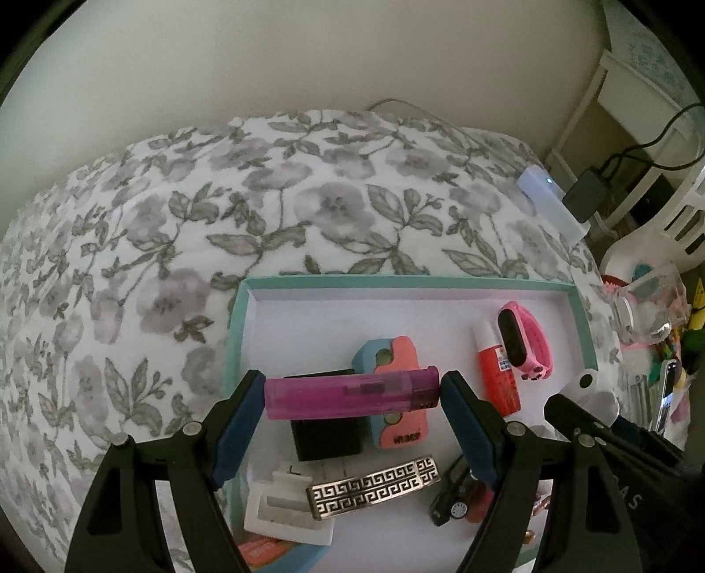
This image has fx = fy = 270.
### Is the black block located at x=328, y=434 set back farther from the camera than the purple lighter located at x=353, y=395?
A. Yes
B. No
A.

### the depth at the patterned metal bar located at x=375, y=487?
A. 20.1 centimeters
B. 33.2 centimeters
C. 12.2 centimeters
C.

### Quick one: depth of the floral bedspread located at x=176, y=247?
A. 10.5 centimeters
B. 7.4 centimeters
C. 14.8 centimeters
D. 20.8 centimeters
D.

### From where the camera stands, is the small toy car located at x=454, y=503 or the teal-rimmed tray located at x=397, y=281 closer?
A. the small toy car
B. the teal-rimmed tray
A.

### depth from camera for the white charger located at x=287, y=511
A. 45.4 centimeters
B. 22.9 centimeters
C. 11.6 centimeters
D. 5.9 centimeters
C.

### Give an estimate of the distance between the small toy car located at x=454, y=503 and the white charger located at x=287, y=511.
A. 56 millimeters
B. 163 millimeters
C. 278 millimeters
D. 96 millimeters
D.

